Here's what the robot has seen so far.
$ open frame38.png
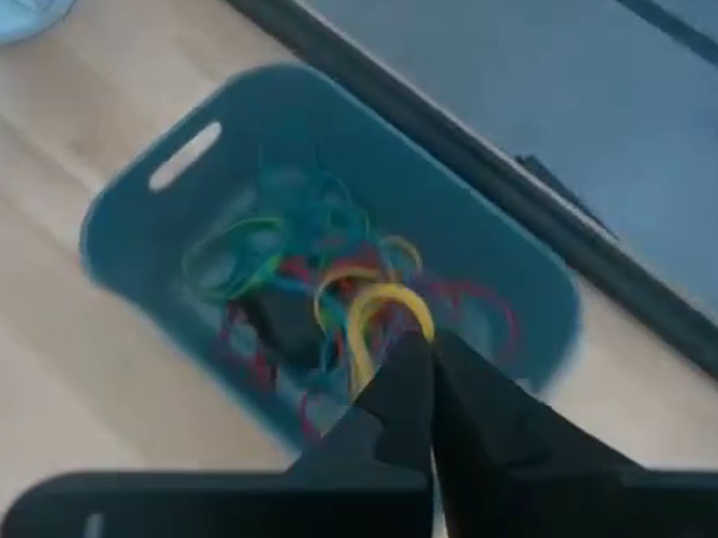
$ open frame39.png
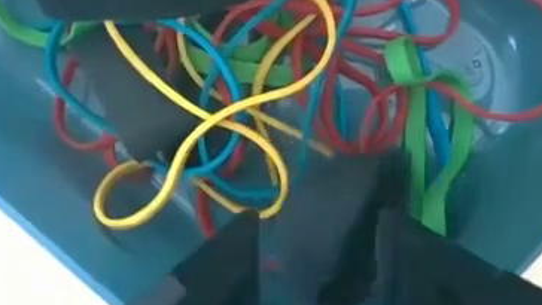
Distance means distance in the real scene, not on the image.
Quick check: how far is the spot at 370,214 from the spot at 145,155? approx. 6.4 cm
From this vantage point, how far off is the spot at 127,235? approx. 13.4 cm
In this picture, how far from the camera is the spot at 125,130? approx. 13.6 cm
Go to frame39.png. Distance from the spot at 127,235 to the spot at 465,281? approx. 9.4 cm
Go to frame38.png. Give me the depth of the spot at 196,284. approx. 30.7 cm
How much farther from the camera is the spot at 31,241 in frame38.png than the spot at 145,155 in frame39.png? 17.6 cm
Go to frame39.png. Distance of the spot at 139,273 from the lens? approx. 12.6 cm
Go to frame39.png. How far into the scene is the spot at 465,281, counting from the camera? approx. 7.1 cm
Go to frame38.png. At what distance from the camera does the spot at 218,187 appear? approx. 31.4 cm
